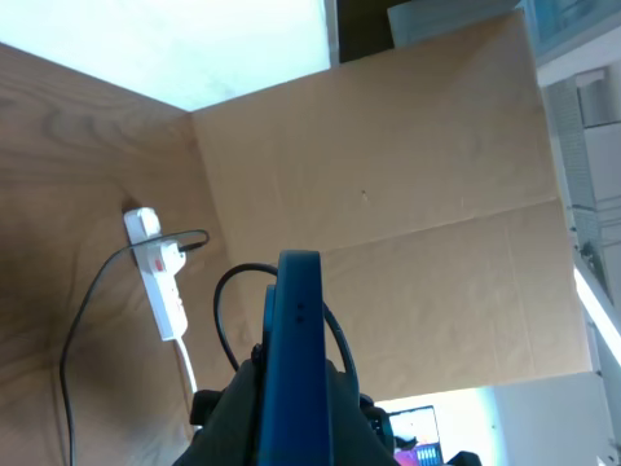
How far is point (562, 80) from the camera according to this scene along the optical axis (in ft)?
9.594

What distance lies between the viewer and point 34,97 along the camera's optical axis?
1.569 feet

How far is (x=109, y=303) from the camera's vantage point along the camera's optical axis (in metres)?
0.529

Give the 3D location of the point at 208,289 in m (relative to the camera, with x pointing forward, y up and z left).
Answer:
(0.874, -0.118, 0.214)

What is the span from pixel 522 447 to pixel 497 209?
11.312 ft

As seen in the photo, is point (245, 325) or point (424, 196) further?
point (245, 325)

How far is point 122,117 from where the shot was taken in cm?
68.1

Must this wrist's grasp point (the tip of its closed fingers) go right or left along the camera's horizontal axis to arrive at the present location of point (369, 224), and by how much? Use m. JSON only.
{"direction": "right", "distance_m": 0.140}

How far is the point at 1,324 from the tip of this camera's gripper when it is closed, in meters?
0.389

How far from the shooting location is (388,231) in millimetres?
979

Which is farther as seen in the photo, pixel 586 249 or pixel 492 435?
pixel 492 435

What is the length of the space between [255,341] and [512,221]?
0.671 m

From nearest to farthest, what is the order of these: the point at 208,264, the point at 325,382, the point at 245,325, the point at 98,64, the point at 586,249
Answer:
the point at 325,382, the point at 98,64, the point at 208,264, the point at 245,325, the point at 586,249

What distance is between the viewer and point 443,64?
2.965 ft

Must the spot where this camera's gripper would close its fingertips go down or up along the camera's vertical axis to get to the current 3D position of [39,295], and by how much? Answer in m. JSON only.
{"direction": "down", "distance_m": 0.031}

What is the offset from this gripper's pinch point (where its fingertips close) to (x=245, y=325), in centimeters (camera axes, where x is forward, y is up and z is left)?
(94.5, -19.6, 15.8)

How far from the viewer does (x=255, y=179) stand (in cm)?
100.0

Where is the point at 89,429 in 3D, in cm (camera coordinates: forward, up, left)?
(44.3, -21.4, 24.1)

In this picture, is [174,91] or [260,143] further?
[260,143]

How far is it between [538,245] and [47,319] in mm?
930

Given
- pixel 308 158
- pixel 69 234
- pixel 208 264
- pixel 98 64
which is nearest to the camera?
pixel 69 234

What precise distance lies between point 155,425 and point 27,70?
0.482m

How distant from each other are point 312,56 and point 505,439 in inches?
148.30

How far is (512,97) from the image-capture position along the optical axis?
2.932 feet

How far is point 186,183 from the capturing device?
0.893m

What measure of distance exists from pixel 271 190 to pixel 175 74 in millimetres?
358

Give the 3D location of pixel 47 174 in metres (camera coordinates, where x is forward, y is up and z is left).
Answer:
(0.470, 0.068, 0.306)
